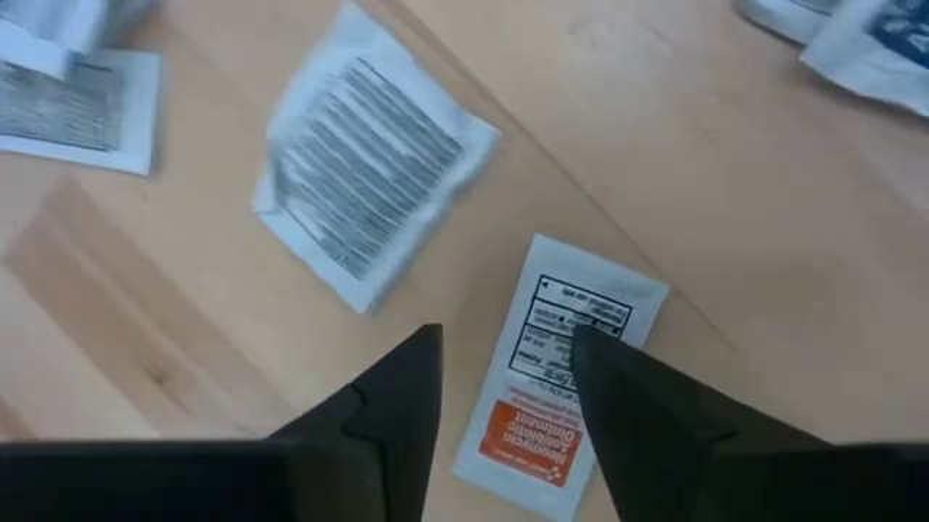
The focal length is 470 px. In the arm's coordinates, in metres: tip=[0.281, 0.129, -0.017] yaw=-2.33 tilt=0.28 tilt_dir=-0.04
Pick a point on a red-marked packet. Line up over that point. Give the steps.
Red-marked packet: pixel (527, 458)
Going straight down, the gripper lands at: (510, 342)
Error right in the image ≈ 0.005 m
Error up in the image ≈ -0.026 m
Image right, in the arm's axes = (cos(yaw), sin(yaw)) = (cos(-2.33), sin(-2.33)) = (-0.688, -0.725)
Image up, in the arm's axes = (-sin(yaw), cos(yaw)) = (0.725, -0.688)
Move = error right × image right + error up × image up = 0.005 × (-0.688, -0.725) + (-0.026) × (0.725, -0.688) = (-0.022, 0.014) m
Goal = tip + move = (0.281, 0.129) + (-0.022, 0.014) = (0.259, 0.143) m
Distance to move = √((-0.022)² + 0.014²) = 0.026 m
Lined up already (within 0.02 m)? 0.026 ≥ 0.02, so no
